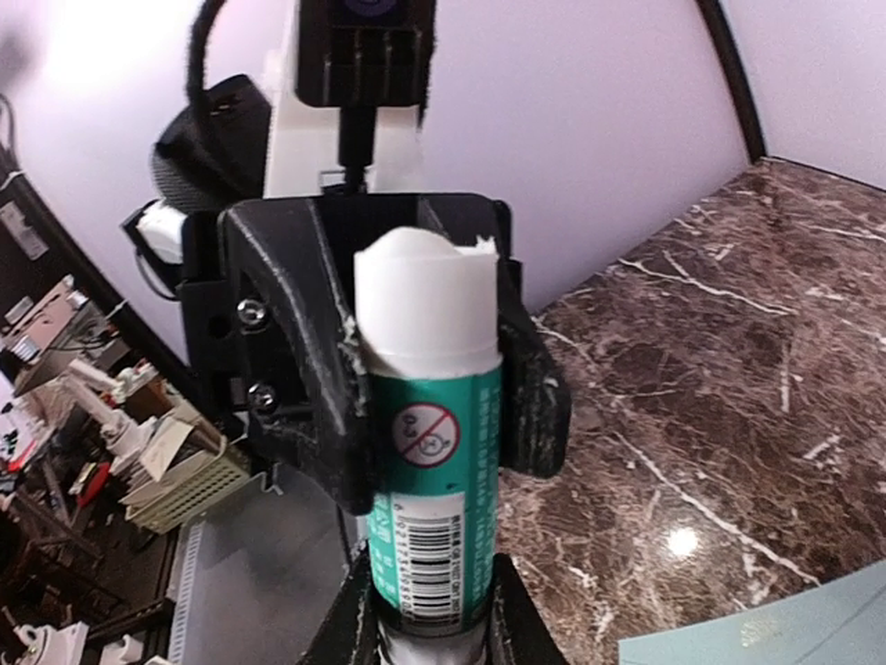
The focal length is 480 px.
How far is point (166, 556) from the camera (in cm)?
70.4
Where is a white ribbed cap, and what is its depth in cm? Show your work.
Pixel: (425, 290)
Endpoints: (425, 230), (428, 377)
Span in pixels = √((428 − 425)² + (377 − 230)²) = 147 px
True span ≈ 2.0 cm
Depth = focal length × true span / span in pixels = 480 × 2.0 / 147 = 6.5 cm
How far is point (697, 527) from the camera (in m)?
0.327
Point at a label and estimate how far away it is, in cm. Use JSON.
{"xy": [432, 520], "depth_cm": 6.7}
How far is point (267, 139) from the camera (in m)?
0.179
